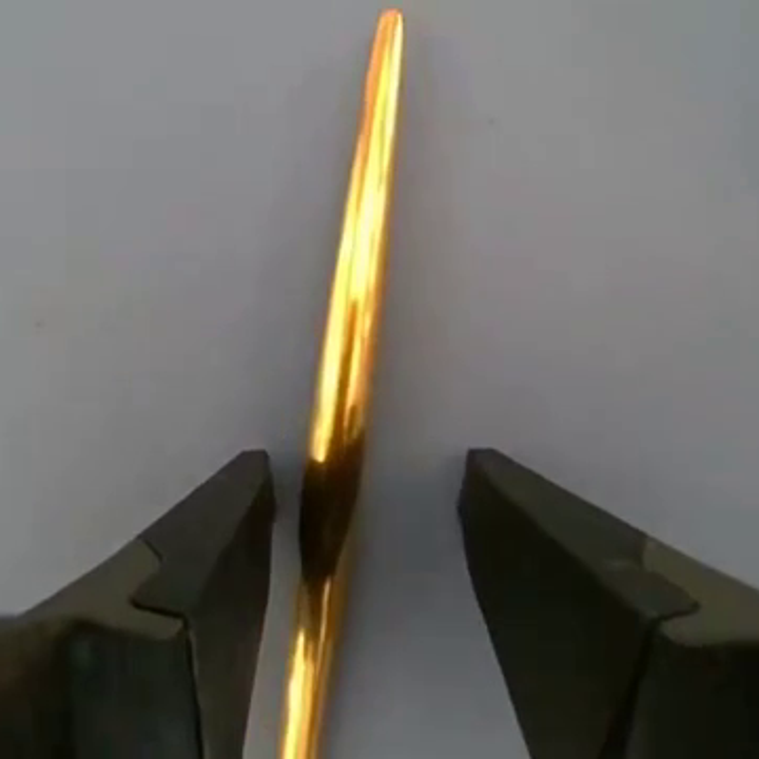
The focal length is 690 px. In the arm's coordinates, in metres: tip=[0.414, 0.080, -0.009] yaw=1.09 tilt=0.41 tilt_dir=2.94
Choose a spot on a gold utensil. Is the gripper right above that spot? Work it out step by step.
Gold utensil: pixel (351, 317)
Where the gripper would land: (366, 495)
Gap right in the picture ~ -0.003 m
Gap up in the picture ~ 0.027 m
Picture right, in the arm's axes = (cos(yaw), sin(yaw)) = (cos(1.09), sin(1.09)) = (0.462, 0.887)
Picture up, in the arm's axes = (-sin(yaw), cos(yaw)) = (-0.887, 0.462)
Move = gap right * picture right + gap up * picture up = -0.003 * (0.462, 0.887) + 0.027 * (-0.887, 0.462) = (-0.025, 0.010) m
Target = tip + move = (0.414, 0.080) + (-0.025, 0.010) = (0.389, 0.090) m
Distance to move = sqrt((-0.025)**2 + 0.010**2) = 0.027 m
Lined up (within 0.02 m)? 0.027 >= 0.02, so no
